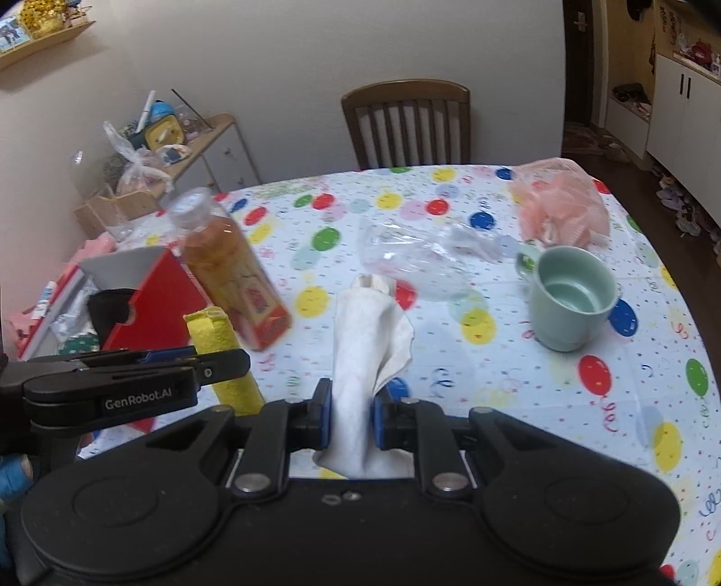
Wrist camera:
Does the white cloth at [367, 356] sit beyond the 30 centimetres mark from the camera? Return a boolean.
False
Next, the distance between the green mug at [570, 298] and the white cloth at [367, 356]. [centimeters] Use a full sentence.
Between the green mug at [570, 298] and the white cloth at [367, 356], the distance is 27.7 centimetres.
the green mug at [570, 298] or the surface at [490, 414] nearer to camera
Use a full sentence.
Between the green mug at [570, 298] and the surface at [490, 414], the one closer to the camera is the surface at [490, 414].
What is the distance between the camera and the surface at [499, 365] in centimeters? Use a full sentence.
The z-distance from the camera to the surface at [499, 365] is 29.4 centimetres.
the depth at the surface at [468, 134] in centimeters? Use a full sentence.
The surface at [468, 134] appears at a camera distance of 98.5 centimetres.
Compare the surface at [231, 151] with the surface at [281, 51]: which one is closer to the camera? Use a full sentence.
Of the surface at [281, 51] and the surface at [231, 151], the one nearer the lens is the surface at [281, 51].
